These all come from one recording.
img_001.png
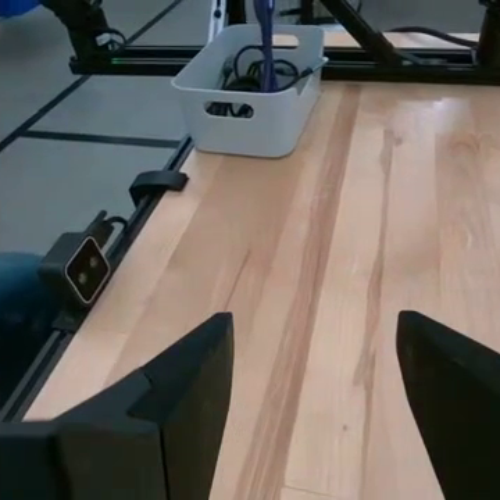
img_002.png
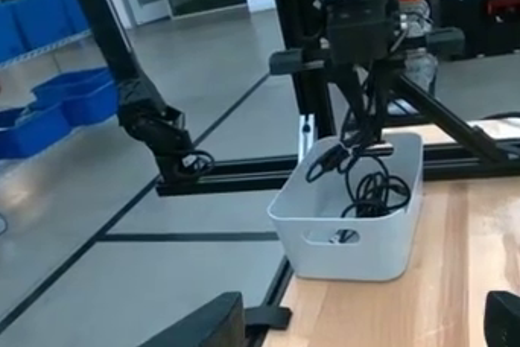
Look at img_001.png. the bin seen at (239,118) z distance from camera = 47cm
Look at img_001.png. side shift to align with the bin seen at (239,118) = Left 4cm
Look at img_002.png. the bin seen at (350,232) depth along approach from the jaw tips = 35cm
